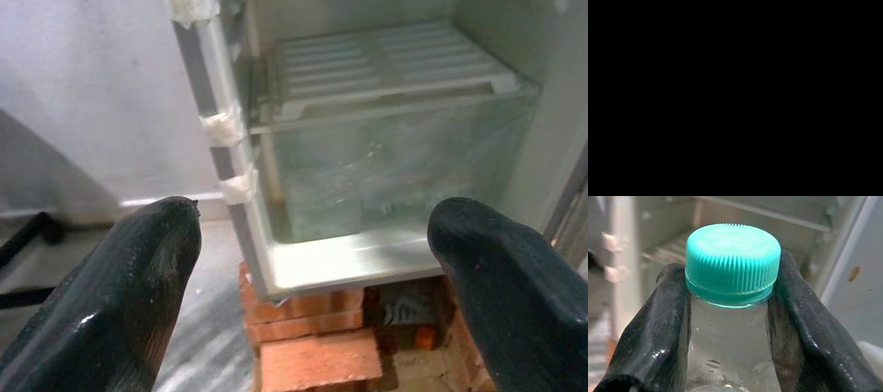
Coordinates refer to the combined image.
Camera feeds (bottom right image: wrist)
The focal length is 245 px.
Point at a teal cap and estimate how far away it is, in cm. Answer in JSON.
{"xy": [732, 262], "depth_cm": 6.4}
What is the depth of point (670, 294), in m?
0.066
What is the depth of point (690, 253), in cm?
7.3
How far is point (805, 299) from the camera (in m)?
0.063
